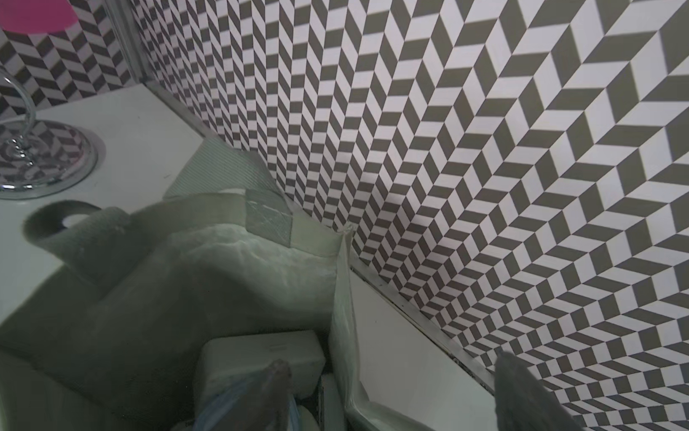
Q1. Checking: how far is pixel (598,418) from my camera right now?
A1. The camera is 38 centimetres from pixel (598,418).

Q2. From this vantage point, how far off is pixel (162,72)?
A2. I'd say 63 centimetres.

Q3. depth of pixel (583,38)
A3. 19 centimetres.

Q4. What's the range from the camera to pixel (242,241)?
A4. Roughly 23 centimetres.

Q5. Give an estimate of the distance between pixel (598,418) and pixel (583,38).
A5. I get 47 centimetres.

